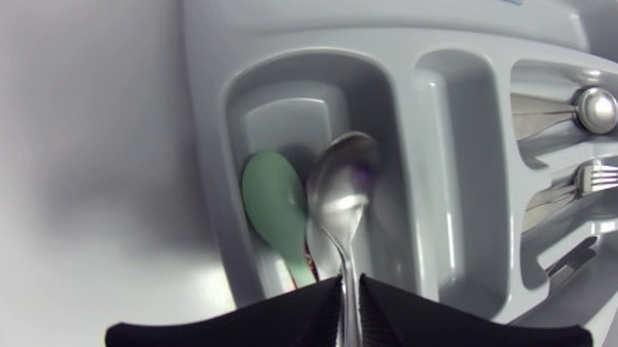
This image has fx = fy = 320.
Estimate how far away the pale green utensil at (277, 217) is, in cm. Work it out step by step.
Actual size ≈ 4.5 cm
Edge pixels: (264, 151), (287, 265)
Apparent size = √((287 − 264)² + (265 − 151)²) = 116 px
Distance = focal length × actual size ÷ apparent size = 320 × 4.5 ÷ 116 = 12.4 cm
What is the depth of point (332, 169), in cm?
11.3
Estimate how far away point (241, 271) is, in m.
0.100
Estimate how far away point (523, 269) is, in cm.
15.6
